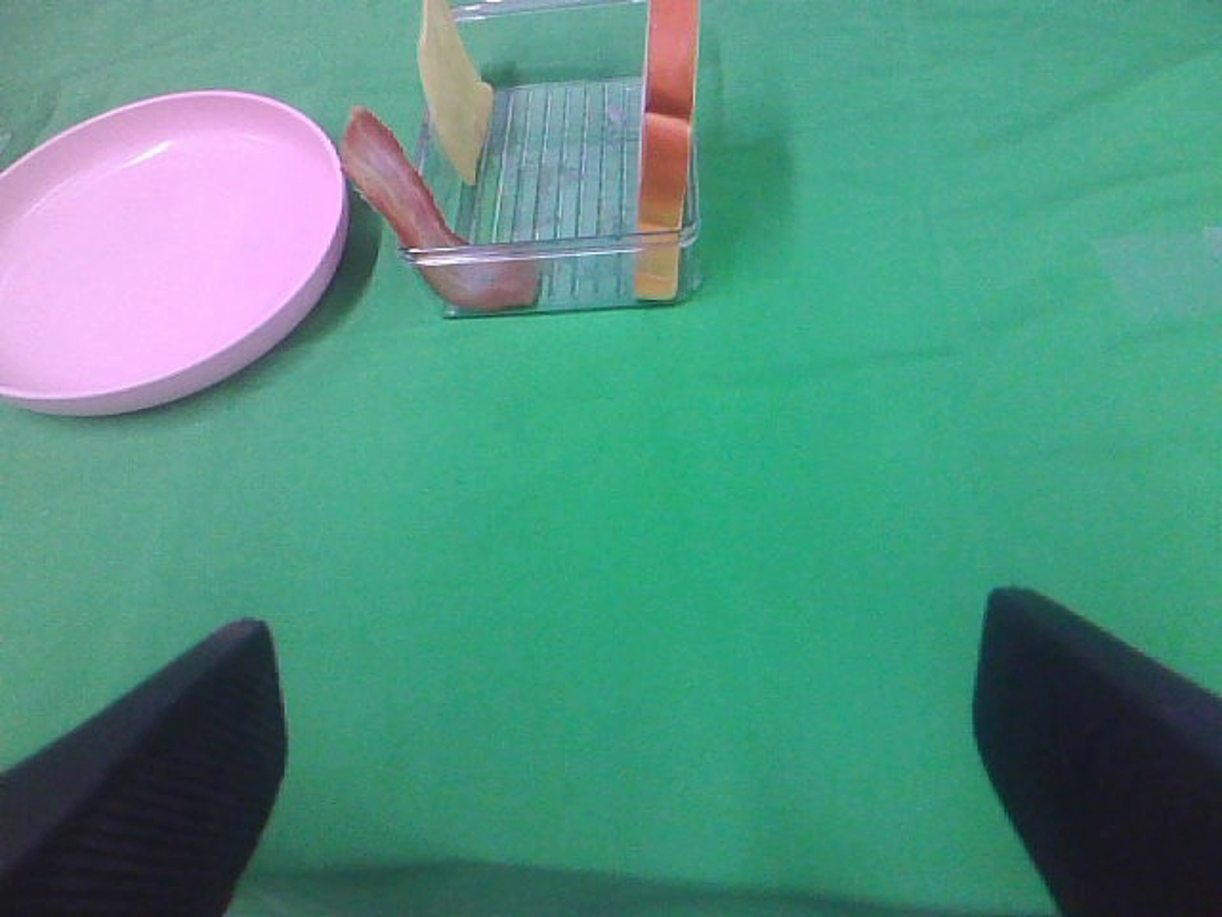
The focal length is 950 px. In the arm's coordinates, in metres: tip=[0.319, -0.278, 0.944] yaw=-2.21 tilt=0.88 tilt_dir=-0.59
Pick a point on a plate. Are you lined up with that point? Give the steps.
Plate: pixel (176, 228)
Going straight down, the gripper lands at: (635, 850)
Gap right in the image ≈ -0.225 m
Gap up in the image ≈ 0.295 m
Image right, in the arm's axes = (cos(yaw), sin(yaw)) = (cos(-2.21), sin(-2.21)) = (-0.597, -0.803)
Image up, in the arm's axes = (-sin(yaw), cos(yaw)) = (0.803, -0.597)
Move = gap right · image right + gap up · image up = -0.225 · (-0.597, -0.803) + 0.295 · (0.803, -0.597) = (0.371, 0.005) m
New position = tip + move = (0.319, -0.278) + (0.371, 0.005) = (0.690, -0.273) m
Length of the move = √(0.371² + 0.005²) = 0.371 m
Lined up (within 0.02 m)? 0.371 ≥ 0.02, so no
